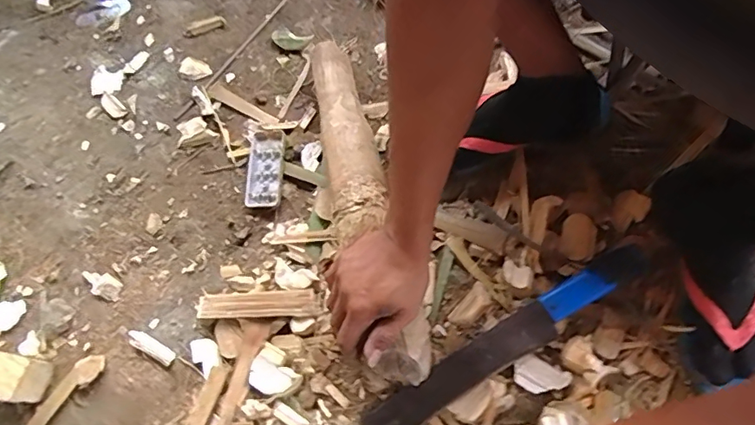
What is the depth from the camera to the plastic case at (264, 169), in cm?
65.6
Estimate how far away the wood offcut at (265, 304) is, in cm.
57.7
